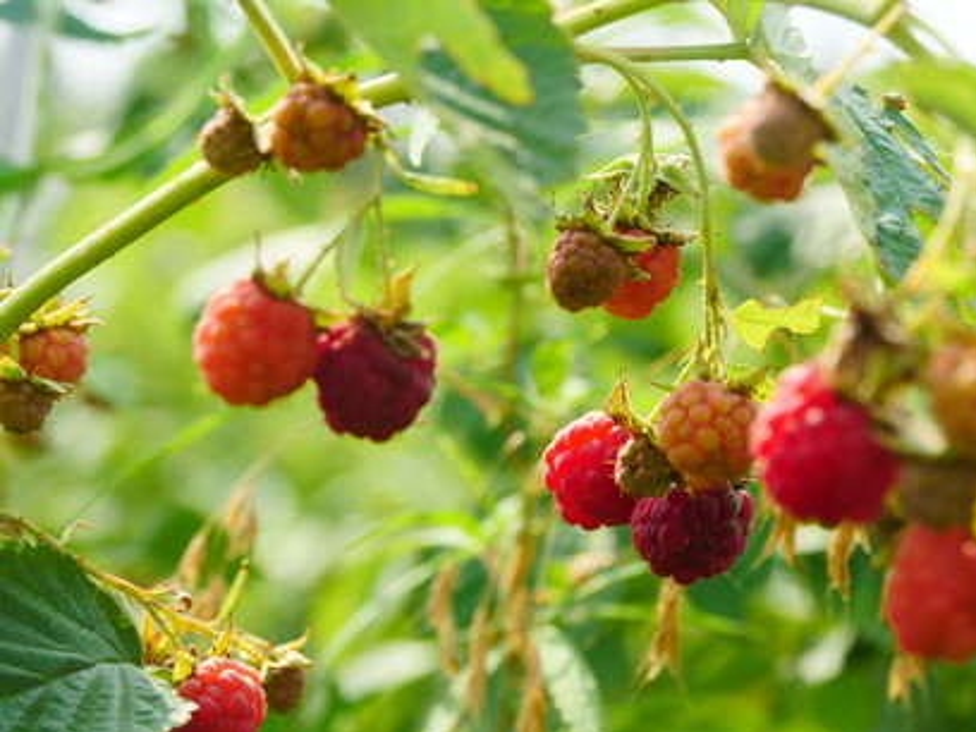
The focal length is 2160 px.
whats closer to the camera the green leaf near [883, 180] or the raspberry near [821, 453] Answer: the raspberry
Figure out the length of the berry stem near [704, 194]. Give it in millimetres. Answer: approx. 52 millimetres
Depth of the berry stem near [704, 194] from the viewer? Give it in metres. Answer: approx. 0.316 metres
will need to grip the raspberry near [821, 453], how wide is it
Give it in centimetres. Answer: approx. 2.0 centimetres
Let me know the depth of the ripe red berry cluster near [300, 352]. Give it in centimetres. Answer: approx. 29.6 centimetres
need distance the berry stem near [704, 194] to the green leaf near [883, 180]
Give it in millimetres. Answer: approx. 27 millimetres
